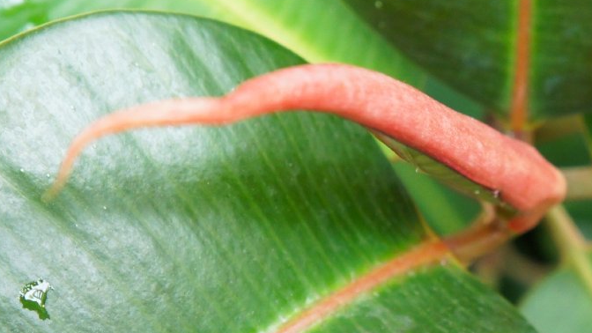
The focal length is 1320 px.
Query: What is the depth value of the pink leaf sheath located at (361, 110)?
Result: 7.3 inches.
